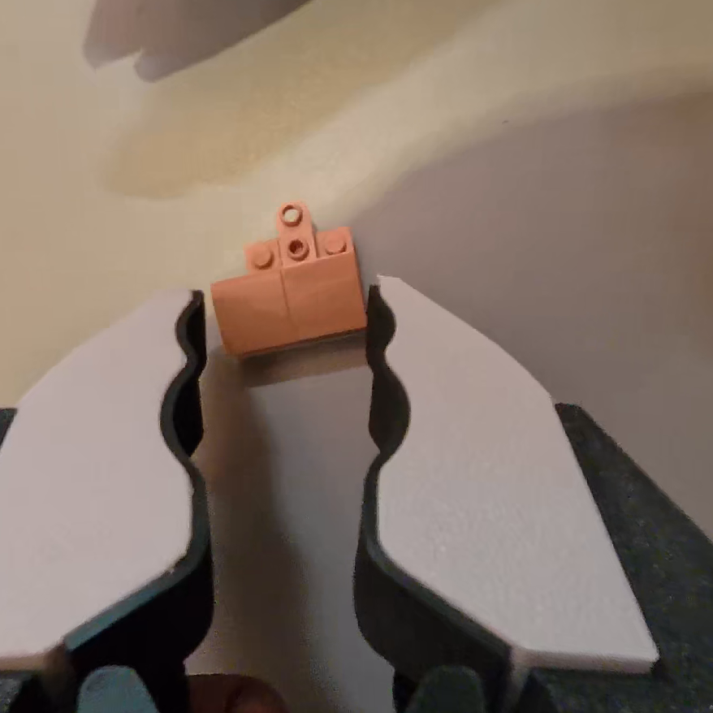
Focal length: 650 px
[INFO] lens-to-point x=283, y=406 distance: 15.0 cm
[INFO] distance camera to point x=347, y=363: 15.0 cm
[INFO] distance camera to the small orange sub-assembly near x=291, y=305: 14.0 cm
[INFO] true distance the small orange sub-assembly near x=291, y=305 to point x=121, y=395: 5.4 cm
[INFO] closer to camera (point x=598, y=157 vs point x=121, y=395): point x=121, y=395
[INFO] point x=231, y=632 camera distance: 14.5 cm
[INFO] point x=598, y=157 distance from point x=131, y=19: 12.2 cm
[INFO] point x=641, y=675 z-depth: 6.5 cm
